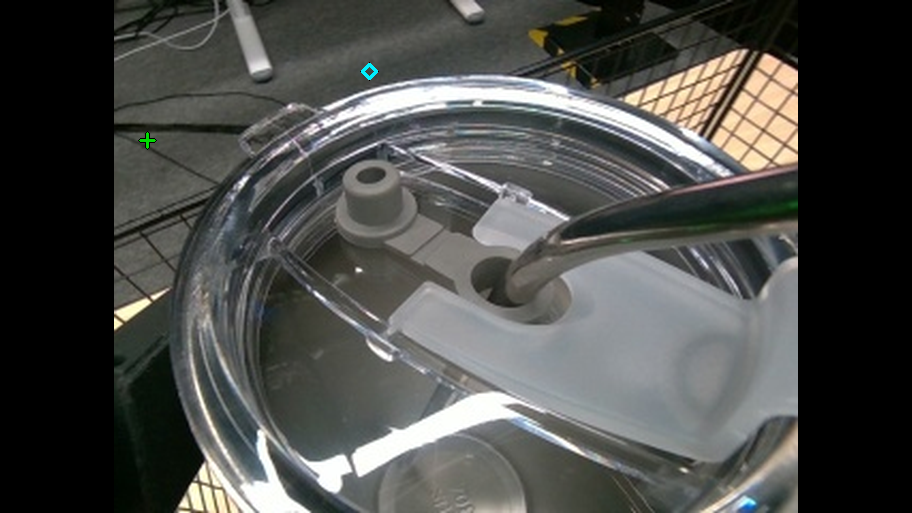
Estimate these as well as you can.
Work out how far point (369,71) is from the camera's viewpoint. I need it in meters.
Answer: approx. 1.45 metres
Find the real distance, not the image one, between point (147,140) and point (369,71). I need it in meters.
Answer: approx. 0.68 metres
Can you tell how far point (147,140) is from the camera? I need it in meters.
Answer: approx. 1.28 metres
